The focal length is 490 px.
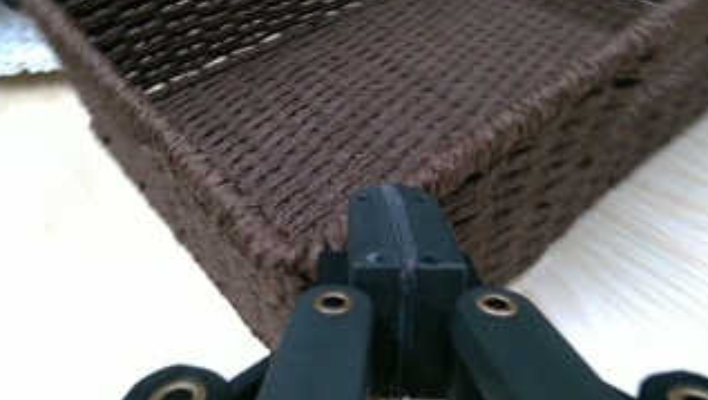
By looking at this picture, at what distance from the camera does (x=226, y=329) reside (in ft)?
0.723

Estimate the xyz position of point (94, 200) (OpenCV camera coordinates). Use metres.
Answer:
(-0.152, 0.000, 0.279)

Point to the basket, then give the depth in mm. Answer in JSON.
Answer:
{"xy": [235, 197], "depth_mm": 119}

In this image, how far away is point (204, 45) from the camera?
328 millimetres

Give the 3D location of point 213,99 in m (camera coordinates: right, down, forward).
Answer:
(-0.094, -0.067, 0.320)

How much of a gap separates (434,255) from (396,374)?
21 mm

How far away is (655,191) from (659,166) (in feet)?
0.069

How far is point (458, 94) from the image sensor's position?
31.0 centimetres

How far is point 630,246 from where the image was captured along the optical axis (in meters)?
0.240

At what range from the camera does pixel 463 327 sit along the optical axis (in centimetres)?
7.0

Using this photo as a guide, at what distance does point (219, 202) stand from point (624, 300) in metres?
0.189

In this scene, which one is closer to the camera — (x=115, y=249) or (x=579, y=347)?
(x=579, y=347)

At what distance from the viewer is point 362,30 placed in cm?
36.9

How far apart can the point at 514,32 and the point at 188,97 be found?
0.779 ft

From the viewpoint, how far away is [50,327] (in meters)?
0.226

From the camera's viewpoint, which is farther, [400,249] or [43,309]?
[43,309]

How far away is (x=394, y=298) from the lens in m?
0.078

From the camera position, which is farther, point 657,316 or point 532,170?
point 657,316
